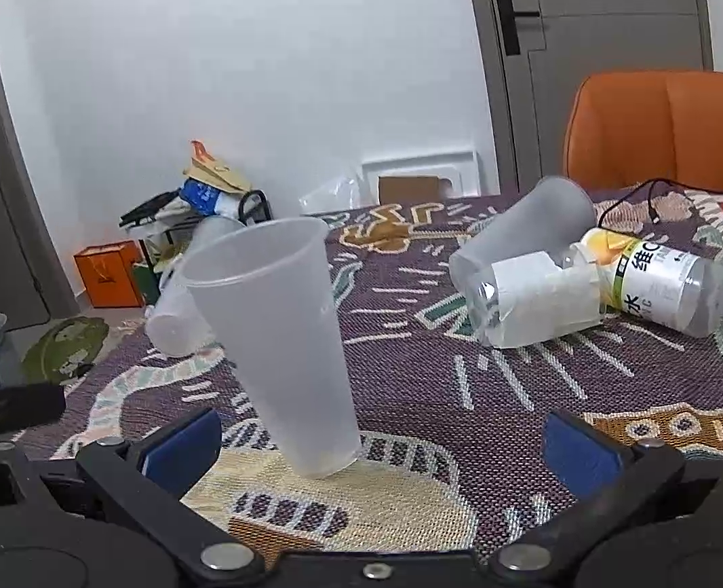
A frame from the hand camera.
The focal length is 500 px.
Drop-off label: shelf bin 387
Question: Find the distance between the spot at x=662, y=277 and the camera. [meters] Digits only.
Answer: 0.327

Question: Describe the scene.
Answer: Several translucent plastic cups and clear plastic bottle-like items sit on a table covered with a patterned purple cloth, with one cup standing upright near the open gripper. Behind the table are a white wall, a grey door, an orange chair and a cluttered pile of bags and other items.

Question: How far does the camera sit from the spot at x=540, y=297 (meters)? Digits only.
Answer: 0.346

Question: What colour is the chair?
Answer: The chair is orange.

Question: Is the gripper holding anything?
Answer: No, the gripper's jaws are open and not holding anything.

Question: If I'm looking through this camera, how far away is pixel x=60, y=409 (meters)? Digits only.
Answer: 0.183

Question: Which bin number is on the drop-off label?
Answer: The drop-off label says bin 387.

